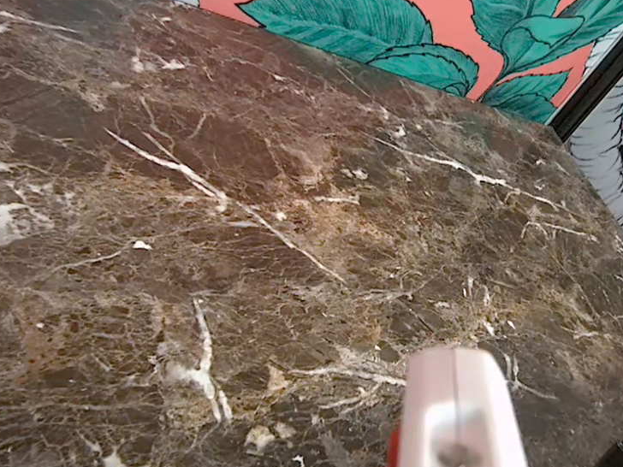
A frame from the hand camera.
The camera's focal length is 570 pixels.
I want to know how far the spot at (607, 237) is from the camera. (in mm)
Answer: 690 mm from the camera.
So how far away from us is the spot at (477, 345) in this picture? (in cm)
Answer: Its depth is about 43.0 cm.
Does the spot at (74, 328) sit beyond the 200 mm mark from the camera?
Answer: yes
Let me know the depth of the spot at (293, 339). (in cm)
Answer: Maybe 35.5 cm.
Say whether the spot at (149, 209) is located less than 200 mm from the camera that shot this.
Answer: no
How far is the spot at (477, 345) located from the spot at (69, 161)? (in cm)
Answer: About 29.0 cm, straight-line.
